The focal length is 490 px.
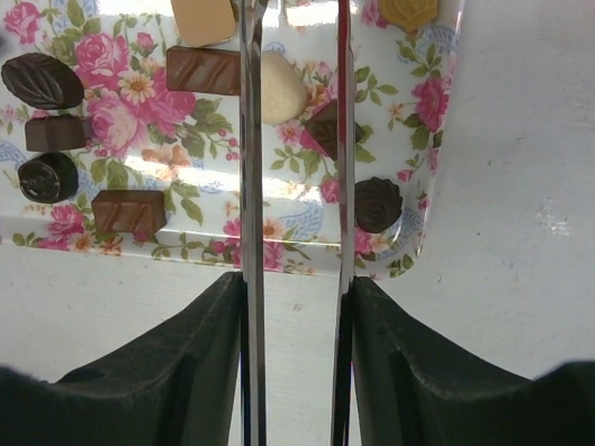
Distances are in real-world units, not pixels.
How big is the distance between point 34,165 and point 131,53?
0.076m

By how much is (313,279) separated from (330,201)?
0.048m

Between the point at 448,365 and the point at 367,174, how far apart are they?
178 mm

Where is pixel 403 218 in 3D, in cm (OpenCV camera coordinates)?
(5.5, -0.2, 25.5)

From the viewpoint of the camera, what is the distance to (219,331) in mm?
102

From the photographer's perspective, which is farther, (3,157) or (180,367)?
(3,157)

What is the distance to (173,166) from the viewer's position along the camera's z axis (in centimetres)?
25.7

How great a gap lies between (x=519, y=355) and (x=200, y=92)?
0.228 m

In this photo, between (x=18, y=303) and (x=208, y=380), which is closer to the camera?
(x=208, y=380)

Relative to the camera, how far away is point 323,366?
297mm

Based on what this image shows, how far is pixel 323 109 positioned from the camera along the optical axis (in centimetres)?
23.4

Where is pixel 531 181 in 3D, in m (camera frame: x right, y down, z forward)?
(0.119, -0.021, 0.245)

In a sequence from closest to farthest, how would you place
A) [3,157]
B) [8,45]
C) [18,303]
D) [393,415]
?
[393,415], [8,45], [3,157], [18,303]

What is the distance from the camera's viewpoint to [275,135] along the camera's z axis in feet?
0.808

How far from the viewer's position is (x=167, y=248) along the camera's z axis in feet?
0.872

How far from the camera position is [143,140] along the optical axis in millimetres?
253

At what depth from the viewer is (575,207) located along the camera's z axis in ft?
0.811

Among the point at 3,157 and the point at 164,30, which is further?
the point at 3,157

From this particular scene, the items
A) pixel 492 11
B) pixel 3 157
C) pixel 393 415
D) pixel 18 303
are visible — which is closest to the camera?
pixel 393 415

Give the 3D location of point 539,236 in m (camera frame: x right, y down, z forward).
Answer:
(0.128, 0.007, 0.255)

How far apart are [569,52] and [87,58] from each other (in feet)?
0.755

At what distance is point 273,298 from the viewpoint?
283mm

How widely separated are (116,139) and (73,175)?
0.032 meters
